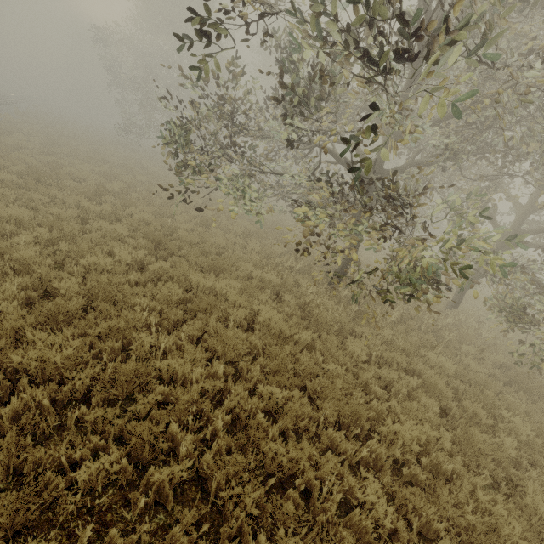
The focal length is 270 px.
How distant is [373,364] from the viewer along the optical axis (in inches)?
254

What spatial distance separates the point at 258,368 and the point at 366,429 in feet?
6.85

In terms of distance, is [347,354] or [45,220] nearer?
[347,354]

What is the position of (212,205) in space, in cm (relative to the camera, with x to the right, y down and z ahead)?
(-369, -411, 1675)

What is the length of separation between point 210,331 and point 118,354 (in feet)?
5.25

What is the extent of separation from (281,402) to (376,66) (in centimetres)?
466

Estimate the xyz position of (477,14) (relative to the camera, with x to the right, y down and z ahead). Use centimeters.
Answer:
(229, -287, 303)

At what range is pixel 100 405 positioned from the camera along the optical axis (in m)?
3.70

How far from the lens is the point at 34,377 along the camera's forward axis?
140 inches

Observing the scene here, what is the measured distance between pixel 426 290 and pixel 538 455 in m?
3.78

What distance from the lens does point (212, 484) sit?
330 cm

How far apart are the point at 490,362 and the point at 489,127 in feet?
22.1

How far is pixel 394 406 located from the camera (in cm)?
576

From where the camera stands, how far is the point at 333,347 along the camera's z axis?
20.5 feet

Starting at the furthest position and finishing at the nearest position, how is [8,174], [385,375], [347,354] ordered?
[8,174], [347,354], [385,375]

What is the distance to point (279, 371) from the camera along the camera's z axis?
17.3 feet

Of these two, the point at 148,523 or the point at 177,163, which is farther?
the point at 177,163

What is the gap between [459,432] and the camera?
5207mm

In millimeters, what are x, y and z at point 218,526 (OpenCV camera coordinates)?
(-604, 2848, 3043)

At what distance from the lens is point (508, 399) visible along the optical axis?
6.27 meters

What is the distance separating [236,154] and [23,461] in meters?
8.26

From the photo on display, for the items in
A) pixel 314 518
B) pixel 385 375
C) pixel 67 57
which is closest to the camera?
pixel 314 518

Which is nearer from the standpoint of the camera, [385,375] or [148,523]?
[148,523]
